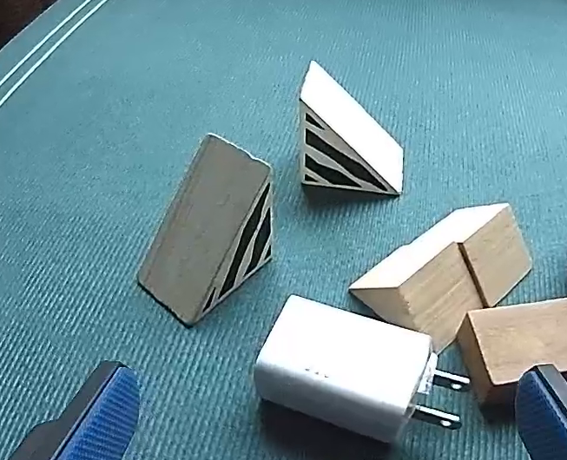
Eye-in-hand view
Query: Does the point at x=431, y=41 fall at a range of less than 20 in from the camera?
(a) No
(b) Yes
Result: (b) Yes
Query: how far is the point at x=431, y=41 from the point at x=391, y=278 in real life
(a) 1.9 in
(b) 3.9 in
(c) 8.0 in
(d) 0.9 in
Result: (c) 8.0 in
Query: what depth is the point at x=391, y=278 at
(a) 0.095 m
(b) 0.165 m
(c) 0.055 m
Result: (b) 0.165 m
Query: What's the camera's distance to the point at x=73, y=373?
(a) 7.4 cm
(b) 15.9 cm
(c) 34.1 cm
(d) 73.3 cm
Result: (b) 15.9 cm
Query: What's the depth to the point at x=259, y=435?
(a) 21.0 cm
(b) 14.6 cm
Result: (b) 14.6 cm
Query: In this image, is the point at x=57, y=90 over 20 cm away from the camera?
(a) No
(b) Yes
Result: (b) Yes
